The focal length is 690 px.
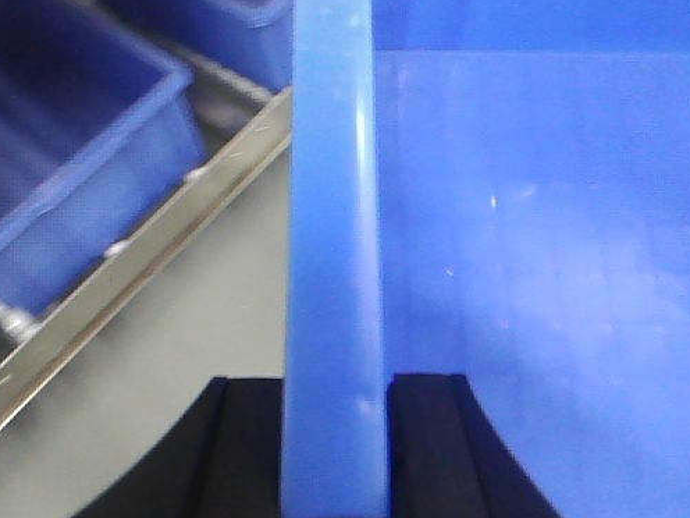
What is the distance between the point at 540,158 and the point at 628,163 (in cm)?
3.4

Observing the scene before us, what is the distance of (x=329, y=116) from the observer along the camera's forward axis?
0.370ft

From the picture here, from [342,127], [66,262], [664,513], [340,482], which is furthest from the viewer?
[66,262]

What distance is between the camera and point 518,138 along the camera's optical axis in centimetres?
29.4

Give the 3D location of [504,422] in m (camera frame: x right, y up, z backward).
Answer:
(0.065, -0.066, -0.287)

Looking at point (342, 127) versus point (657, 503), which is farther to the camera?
point (657, 503)

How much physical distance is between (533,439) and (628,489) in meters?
0.037

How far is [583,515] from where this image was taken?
24.6 cm

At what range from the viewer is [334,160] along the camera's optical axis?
11.2 centimetres

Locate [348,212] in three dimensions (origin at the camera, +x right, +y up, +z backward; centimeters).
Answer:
(0.1, 0.7, -10.8)

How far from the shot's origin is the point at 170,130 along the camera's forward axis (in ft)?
2.938

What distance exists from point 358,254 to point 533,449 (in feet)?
0.606

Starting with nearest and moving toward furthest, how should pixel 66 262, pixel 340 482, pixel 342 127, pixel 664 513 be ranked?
pixel 340 482
pixel 342 127
pixel 664 513
pixel 66 262

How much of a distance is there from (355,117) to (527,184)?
7.58 inches

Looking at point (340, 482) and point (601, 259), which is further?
point (601, 259)

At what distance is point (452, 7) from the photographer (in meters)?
0.313

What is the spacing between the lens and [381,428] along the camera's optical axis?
90mm

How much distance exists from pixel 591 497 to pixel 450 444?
0.604ft

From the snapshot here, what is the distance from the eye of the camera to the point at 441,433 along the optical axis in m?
0.094

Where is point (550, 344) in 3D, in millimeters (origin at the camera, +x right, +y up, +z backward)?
(83, -35, -285)

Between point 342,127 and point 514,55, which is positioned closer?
point 342,127

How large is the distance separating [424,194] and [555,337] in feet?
0.265

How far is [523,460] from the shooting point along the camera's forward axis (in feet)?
0.886
